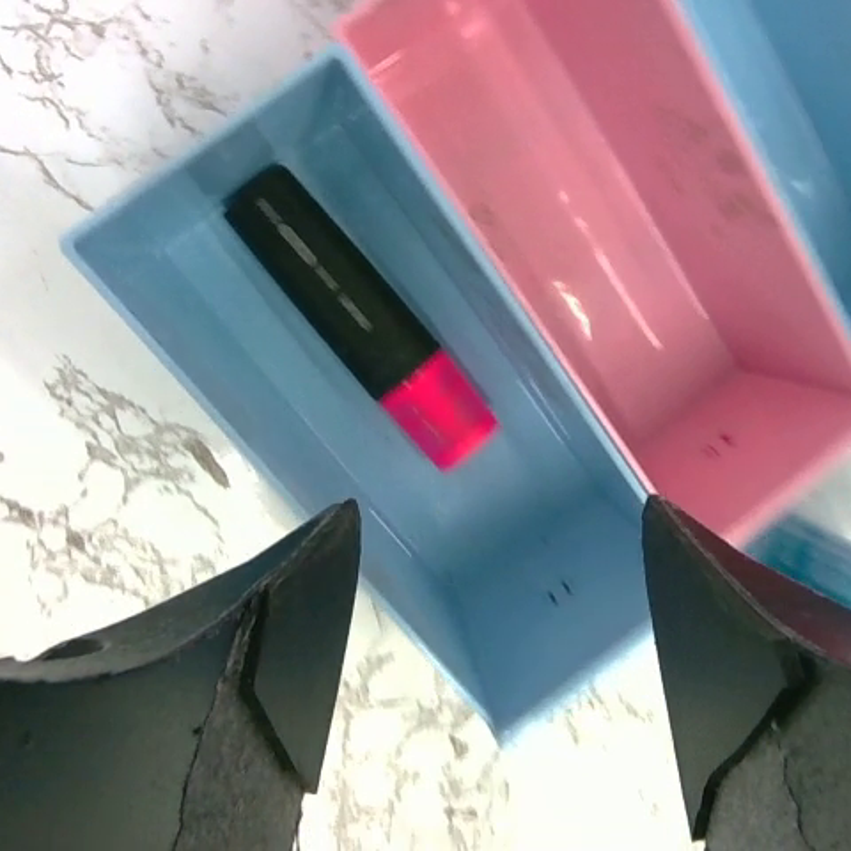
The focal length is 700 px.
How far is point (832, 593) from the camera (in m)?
0.24
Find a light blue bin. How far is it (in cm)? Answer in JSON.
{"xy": [506, 557], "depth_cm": 25.7}
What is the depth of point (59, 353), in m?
0.21
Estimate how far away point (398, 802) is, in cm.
27.2
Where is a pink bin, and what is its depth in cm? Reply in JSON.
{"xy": [573, 124], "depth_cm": 23.3}
